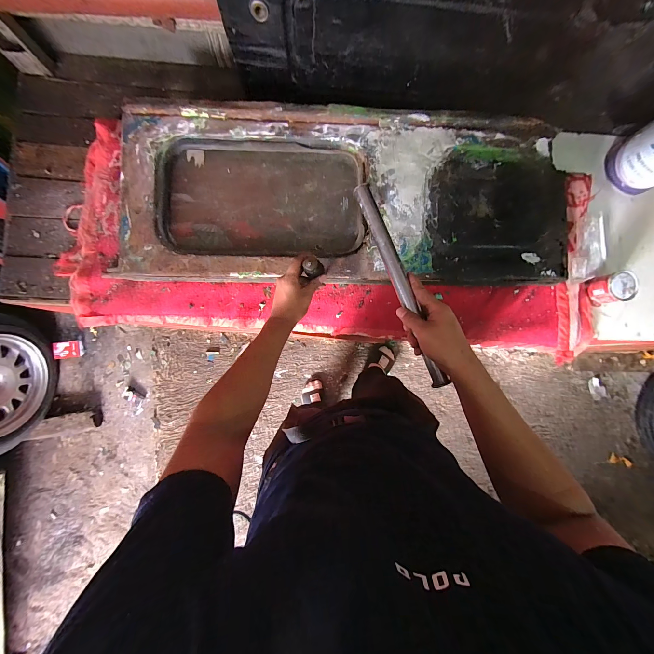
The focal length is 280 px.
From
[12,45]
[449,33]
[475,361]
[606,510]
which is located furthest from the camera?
[606,510]

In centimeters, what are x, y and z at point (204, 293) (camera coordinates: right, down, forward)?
(-29.0, -7.8, 66.4)

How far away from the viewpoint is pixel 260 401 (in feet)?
1.419

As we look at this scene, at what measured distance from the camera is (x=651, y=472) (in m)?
1.325

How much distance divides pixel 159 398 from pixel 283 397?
0.559 metres

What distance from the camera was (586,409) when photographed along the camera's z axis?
4.570 feet

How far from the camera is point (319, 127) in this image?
0.629 metres

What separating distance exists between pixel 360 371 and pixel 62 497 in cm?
150.9

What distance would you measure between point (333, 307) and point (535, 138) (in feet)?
2.009

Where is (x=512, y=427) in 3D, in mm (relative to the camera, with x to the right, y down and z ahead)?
(229, 124, 347)

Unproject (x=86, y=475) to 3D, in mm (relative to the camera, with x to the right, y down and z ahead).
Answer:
(-1140, 704, 1331)

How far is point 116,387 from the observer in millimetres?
1357

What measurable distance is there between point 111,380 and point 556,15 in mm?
1866

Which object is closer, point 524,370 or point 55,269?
point 55,269

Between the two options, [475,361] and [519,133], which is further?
[519,133]

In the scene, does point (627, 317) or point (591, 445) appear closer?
point (627, 317)

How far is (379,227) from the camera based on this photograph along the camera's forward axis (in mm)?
442

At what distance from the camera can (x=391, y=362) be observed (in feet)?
4.249

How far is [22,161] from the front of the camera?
67.5 centimetres

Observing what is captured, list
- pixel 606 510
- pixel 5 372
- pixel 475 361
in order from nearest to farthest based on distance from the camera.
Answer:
1. pixel 475 361
2. pixel 5 372
3. pixel 606 510

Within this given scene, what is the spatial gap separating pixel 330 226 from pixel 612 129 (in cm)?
82.8

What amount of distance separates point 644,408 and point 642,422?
0.235 ft

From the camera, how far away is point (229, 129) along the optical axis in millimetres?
621
